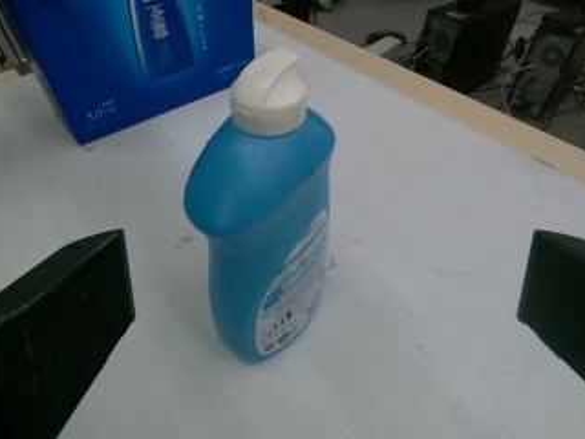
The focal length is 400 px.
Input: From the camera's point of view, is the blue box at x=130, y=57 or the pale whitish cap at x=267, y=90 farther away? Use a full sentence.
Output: For the pale whitish cap at x=267, y=90 versus the blue box at x=130, y=57, the deeper object is the blue box.
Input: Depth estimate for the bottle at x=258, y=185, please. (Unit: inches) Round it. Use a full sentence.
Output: In camera coordinates, the bottle at x=258, y=185 has a depth of 7 inches.
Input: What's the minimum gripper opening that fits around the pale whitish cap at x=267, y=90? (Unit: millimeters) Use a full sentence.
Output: A grasp on the pale whitish cap at x=267, y=90 requires a jaw opening of about 33 millimeters.
